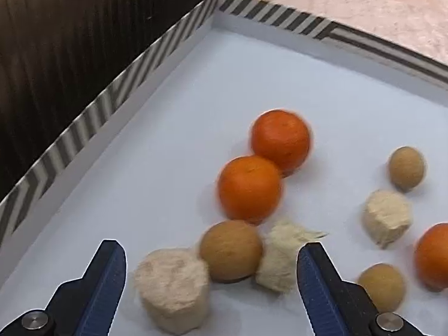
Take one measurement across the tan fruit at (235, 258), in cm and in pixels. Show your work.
Physical size ≈ 2.6 cm
Endpoints: (220, 223), (244, 279)
Size in pixels = sqrt((244 - 220)^2 + (279 - 223)^2) = 61 px
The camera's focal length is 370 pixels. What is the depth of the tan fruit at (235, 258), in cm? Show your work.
Distance = focal length * physical size / size in pixels = 370 * 2.6 / 61 = 15.8 cm
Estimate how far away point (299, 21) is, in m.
0.270
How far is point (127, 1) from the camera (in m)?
0.446
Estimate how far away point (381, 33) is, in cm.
33.7
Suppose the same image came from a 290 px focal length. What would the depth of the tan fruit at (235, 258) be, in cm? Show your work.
Distance = focal length * physical size / size in pixels = 290 * 2.6 / 61 = 12.4 cm
